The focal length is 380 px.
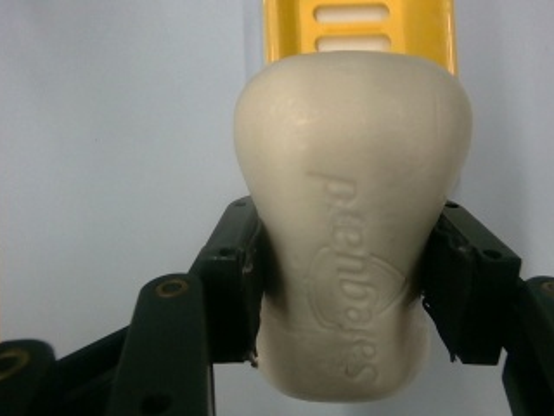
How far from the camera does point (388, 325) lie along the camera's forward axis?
0.272 ft

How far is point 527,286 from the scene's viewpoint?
6.7 centimetres

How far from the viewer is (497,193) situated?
0.689 ft

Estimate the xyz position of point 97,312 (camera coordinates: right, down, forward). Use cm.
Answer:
(-10.1, 5.9, 22.0)

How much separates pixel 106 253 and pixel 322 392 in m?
0.168

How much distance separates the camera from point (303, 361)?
9.1 cm

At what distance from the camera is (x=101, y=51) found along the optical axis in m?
0.222

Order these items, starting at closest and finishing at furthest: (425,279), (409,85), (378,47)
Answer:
(409,85) < (425,279) < (378,47)

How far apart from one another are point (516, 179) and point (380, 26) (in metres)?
0.118

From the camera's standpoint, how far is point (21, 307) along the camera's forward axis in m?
0.222

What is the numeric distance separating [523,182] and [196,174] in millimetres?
190

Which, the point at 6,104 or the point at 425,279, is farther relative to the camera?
the point at 6,104

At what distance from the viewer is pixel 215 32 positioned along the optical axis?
219 millimetres

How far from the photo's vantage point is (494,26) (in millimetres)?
211

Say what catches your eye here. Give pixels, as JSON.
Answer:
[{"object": "soap", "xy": [352, 215]}]

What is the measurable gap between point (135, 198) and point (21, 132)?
75 mm

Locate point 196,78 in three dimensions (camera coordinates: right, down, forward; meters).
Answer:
(-0.046, -0.074, 0.219)

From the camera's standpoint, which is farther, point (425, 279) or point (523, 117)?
point (523, 117)
